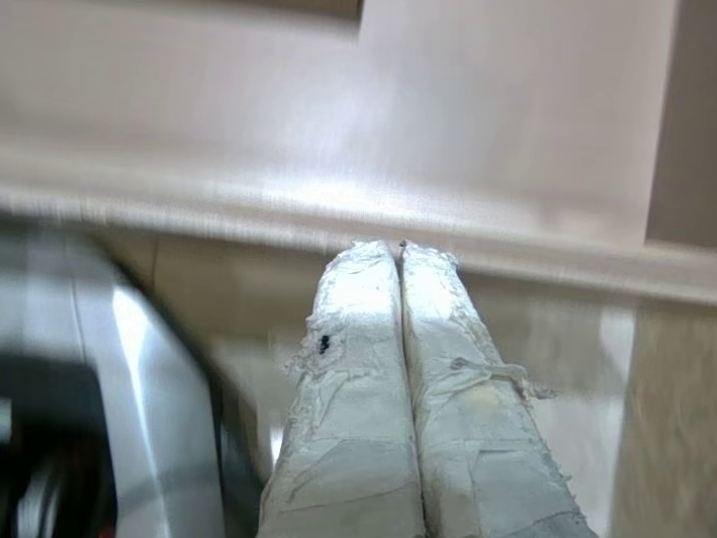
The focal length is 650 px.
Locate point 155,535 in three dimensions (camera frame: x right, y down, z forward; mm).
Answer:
(-151, 197, 460)

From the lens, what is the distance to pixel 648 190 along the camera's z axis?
1.570 ft

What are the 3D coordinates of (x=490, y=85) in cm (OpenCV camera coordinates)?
(9.6, -13.3, 47.7)

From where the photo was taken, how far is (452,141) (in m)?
0.473

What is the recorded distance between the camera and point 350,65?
0.474 meters

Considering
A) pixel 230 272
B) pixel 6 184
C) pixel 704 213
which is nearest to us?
pixel 6 184

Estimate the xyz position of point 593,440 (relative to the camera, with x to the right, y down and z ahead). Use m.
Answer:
(0.253, 0.186, 0.695)

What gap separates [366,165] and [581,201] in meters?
0.159

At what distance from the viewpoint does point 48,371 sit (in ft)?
1.516

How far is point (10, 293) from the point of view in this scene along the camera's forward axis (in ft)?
1.524

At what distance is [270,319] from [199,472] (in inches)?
9.13

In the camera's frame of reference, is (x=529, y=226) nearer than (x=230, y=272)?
Yes

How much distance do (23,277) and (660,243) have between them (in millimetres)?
458

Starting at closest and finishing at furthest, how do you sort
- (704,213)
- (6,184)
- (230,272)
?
1. (6,184)
2. (704,213)
3. (230,272)

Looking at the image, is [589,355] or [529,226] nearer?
[529,226]

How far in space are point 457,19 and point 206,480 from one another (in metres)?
0.392

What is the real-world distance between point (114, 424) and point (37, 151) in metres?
0.207

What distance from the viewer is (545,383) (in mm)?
695

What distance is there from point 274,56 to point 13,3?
195mm

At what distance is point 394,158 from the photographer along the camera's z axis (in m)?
0.471

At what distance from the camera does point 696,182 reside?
0.421 meters

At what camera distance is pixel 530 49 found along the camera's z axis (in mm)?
480

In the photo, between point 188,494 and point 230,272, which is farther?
point 230,272
